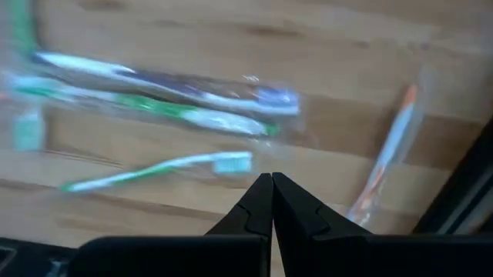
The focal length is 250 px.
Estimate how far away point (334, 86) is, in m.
0.175
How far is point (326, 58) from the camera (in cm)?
16.6
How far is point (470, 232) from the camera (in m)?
0.218
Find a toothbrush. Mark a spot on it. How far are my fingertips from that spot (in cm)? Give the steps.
Where the fingertips would meet: pixel (275, 181), depth ≈ 10.9 cm
Toothbrush: pixel (218, 120), depth ≈ 19.0 cm
Ahead = object depth - fingertip depth = 19.0 - 10.9 = 8.1 cm
Right of the fingertips ≈ -3.6 cm
Down from the fingertips ≈ -3.2 cm
Distance = sqrt(ahead^2 + right^2 + down^2) = sqrt(8.1^2 + (-3.6)^2 + (-3.2)^2) = 9.4 cm
